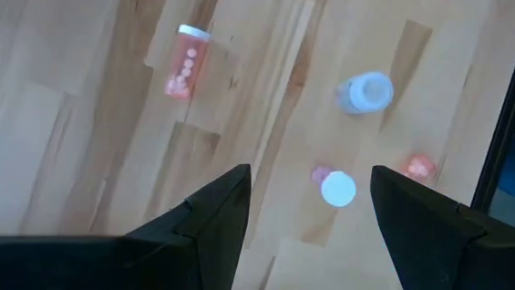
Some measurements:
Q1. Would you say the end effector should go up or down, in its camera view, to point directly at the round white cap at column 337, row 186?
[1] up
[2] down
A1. [2]

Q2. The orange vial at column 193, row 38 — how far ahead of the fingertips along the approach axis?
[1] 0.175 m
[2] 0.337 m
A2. [1]

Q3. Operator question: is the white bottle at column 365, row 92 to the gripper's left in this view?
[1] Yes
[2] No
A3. [2]

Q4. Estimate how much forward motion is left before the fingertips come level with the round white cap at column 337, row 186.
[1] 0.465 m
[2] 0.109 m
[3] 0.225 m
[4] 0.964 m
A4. [2]

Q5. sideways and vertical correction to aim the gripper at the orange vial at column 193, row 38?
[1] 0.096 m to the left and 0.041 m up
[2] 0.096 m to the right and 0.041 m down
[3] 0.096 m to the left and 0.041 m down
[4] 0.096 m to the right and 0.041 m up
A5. [1]

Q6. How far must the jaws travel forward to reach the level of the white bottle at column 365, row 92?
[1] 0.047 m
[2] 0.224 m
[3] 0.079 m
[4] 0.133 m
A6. [4]

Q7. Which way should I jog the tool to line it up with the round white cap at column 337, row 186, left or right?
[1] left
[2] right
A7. [2]

